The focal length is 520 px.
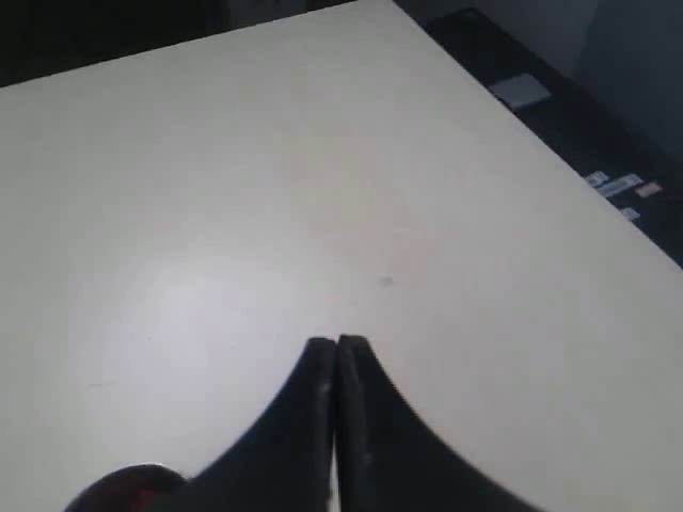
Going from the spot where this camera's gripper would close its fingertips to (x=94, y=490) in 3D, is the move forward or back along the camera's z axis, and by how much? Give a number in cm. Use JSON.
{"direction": "forward", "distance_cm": 10.9}

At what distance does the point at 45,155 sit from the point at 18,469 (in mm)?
289

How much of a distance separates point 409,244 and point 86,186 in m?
0.284

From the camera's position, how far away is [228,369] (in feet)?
1.132

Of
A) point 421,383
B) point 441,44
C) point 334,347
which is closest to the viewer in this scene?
point 334,347

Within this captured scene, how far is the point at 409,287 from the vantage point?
38.2 cm

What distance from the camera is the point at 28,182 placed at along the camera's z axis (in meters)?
0.467

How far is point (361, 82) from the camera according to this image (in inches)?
21.61

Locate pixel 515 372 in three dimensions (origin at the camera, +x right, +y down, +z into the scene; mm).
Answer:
(112, 89, 337)

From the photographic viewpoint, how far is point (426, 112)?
51.3 cm

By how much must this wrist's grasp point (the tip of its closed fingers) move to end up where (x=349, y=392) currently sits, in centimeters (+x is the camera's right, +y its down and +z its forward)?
(0.2, -0.5, -2.9)

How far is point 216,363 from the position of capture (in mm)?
348

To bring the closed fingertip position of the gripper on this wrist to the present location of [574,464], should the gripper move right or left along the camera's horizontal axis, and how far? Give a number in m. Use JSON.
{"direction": "right", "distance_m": 0.133}

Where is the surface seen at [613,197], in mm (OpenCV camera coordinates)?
(361, -47, 701)

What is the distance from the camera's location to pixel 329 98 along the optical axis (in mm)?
533

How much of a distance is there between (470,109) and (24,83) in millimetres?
468

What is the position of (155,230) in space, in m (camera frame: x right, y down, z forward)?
(-0.149, -0.002, 0.425)

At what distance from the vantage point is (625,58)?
2.469 ft

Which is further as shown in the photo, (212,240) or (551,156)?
(551,156)

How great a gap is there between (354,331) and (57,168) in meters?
0.316

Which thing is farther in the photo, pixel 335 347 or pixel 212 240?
pixel 212 240

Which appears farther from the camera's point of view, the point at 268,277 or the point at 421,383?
the point at 268,277

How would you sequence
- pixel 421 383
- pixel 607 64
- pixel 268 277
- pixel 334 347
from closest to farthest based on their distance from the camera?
pixel 334 347 < pixel 421 383 < pixel 268 277 < pixel 607 64

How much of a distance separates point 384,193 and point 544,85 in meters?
0.531

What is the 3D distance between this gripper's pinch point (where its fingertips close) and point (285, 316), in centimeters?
25.4

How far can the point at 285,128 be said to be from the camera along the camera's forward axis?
0.504 meters

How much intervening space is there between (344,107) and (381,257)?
0.191m
